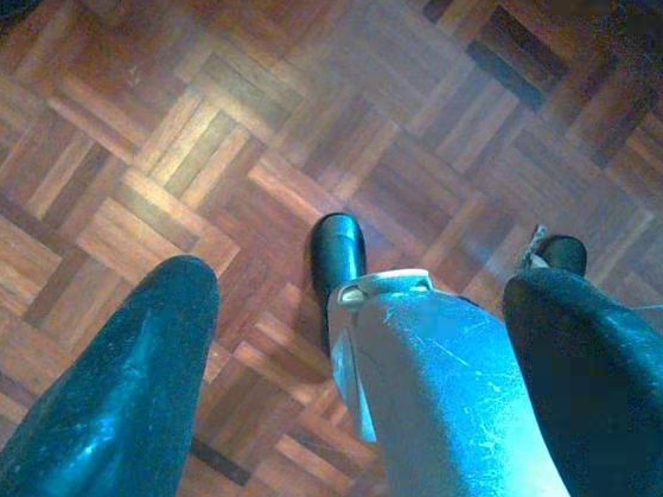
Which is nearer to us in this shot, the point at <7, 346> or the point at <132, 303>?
the point at <132, 303>
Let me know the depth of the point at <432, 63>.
63.6 cm
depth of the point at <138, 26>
60.5 cm
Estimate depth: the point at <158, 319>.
7.0 cm
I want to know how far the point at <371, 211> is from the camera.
65.0 cm
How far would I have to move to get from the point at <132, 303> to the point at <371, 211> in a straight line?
58.6 cm
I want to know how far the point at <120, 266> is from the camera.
62.9 cm
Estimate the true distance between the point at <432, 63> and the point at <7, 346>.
68.7 cm
